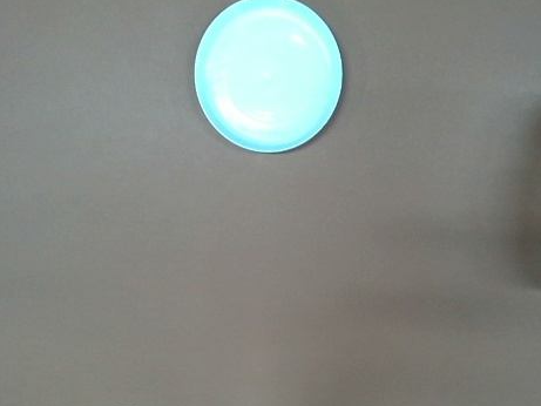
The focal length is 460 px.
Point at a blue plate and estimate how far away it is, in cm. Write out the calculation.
Location: (269, 72)
Edges: (195, 73), (342, 73)
Apparent span = 342 - 195 = 147 px
Physical span ≈ 18.4 cm
Depth = focal length × physical span / apparent span = 460 × 18.4 / 147 = 57.6 cm
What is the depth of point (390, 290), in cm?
64.1
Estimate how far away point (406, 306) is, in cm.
64.6
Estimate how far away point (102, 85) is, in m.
0.592
